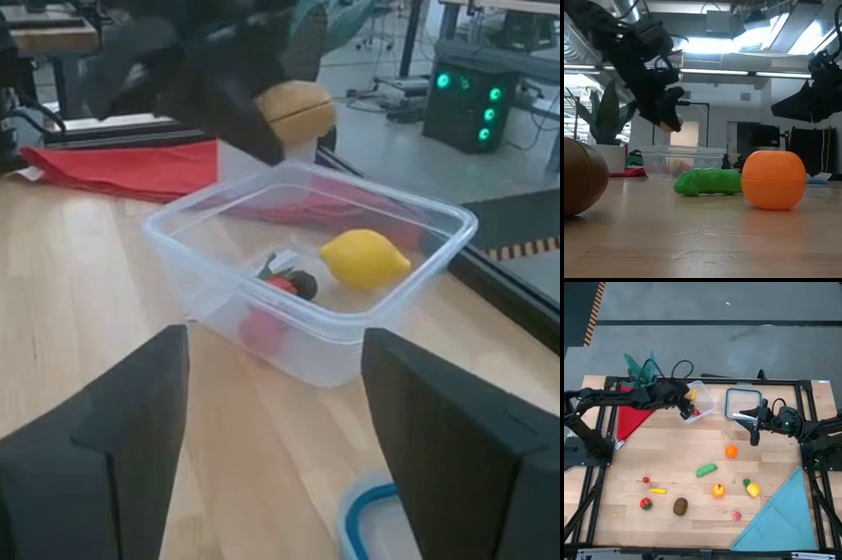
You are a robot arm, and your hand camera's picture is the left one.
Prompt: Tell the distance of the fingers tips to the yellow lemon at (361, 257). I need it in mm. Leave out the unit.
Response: 266

